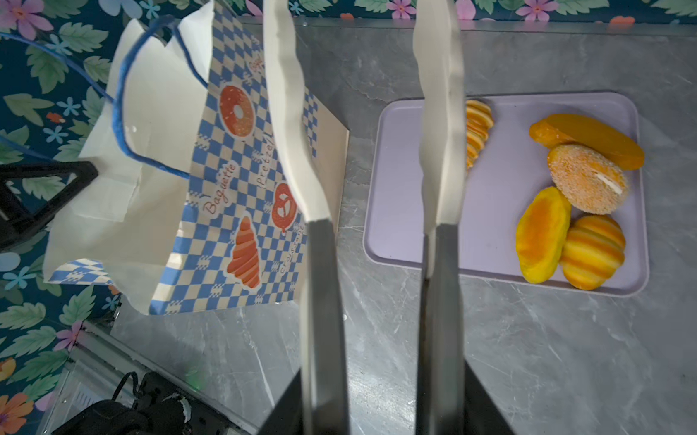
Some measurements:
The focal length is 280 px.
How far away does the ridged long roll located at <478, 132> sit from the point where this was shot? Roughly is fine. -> about 39 centimeters
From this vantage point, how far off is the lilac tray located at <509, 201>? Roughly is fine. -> about 39 centimeters
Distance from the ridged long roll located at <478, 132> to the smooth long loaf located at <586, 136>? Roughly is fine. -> about 13 centimeters
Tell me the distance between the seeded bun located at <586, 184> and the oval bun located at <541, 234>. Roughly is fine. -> about 7 centimeters
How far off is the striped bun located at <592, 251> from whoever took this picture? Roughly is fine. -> about 30 centimeters
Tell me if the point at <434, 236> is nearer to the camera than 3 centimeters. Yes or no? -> no
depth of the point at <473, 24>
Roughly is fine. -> about 47 centimeters
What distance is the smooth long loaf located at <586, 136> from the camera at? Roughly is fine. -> about 32 centimeters
